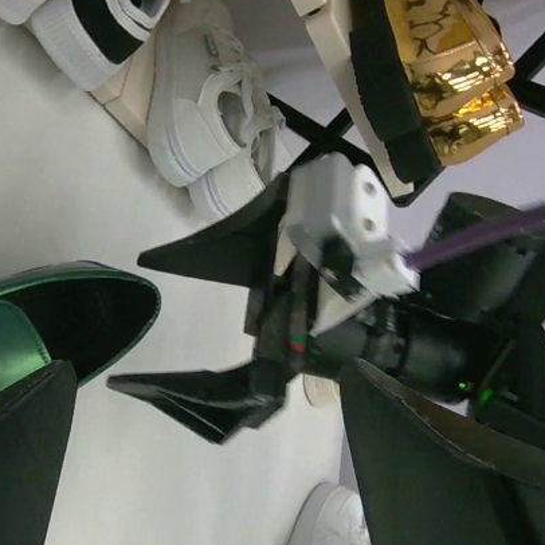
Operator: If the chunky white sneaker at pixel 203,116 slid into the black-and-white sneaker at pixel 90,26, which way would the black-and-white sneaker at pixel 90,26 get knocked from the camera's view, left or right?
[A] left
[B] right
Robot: A
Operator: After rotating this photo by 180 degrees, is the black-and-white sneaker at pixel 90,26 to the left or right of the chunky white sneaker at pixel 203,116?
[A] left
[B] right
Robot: B
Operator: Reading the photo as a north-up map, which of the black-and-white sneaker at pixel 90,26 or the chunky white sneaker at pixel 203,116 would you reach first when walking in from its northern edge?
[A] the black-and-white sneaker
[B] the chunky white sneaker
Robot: A
